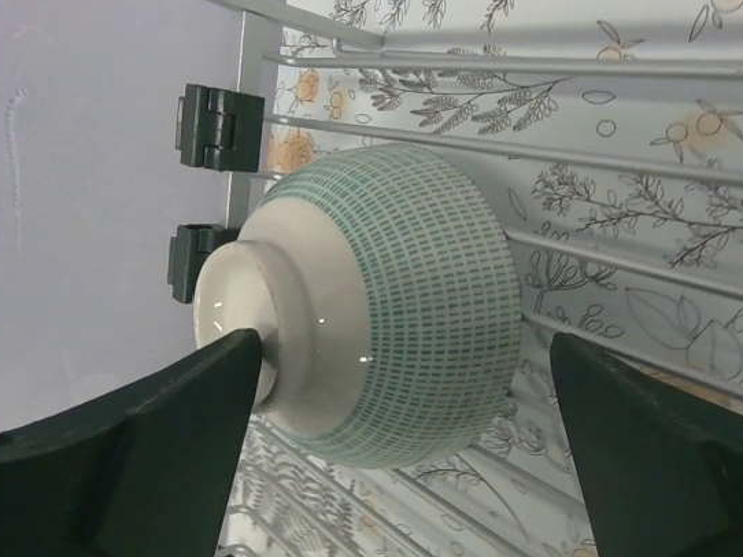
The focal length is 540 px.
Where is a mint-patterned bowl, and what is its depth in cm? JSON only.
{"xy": [370, 272], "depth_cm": 13.5}
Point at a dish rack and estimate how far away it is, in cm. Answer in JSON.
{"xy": [303, 512], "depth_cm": 30.8}
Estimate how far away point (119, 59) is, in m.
0.284
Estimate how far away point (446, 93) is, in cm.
22.4
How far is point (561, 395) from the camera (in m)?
0.141
